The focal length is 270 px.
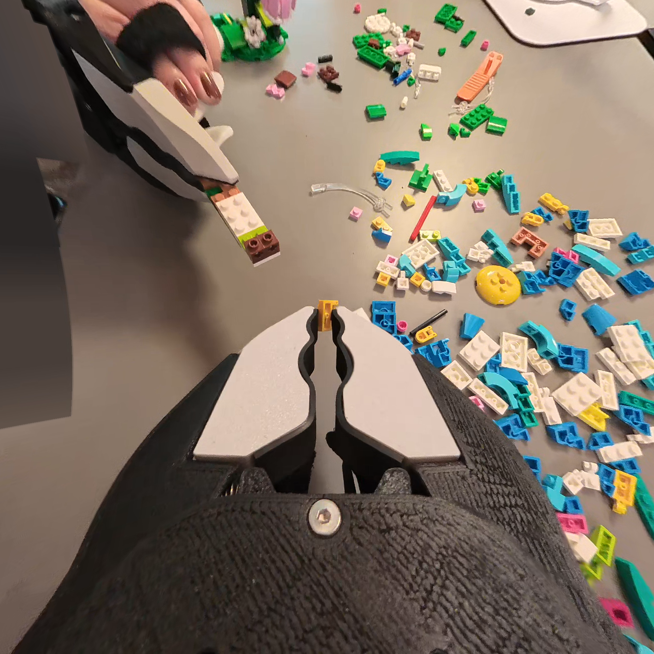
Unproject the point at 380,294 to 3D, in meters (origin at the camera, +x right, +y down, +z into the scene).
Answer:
(0.039, -0.023, 0.198)

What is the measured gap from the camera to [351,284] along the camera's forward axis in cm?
20.1

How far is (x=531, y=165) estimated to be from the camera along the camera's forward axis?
24.5 cm

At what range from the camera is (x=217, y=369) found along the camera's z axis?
8.6 cm

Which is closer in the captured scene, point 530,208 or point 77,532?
point 77,532

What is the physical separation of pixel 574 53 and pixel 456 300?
353mm

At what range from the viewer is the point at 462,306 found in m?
0.196

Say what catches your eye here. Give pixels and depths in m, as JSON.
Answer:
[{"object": "orange brick separator", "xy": [481, 76], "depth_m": 0.278}, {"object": "white tray", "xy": [573, 25], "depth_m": 0.316}, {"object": "green flower model", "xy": [251, 35], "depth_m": 0.271}, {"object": "grey table", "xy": [177, 318], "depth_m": 0.189}]

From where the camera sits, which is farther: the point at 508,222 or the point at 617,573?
the point at 508,222

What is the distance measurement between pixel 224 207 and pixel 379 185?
14.4 cm

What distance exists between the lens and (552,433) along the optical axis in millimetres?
164

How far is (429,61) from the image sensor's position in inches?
11.58

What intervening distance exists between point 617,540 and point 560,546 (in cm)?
17.1

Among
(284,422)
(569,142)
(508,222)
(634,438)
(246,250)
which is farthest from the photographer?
(569,142)

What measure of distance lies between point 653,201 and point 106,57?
0.393m

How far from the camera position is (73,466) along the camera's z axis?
6.14 inches

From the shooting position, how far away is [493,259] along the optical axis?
21.1 cm

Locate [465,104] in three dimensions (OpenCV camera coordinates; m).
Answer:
(0.133, -0.214, 0.263)
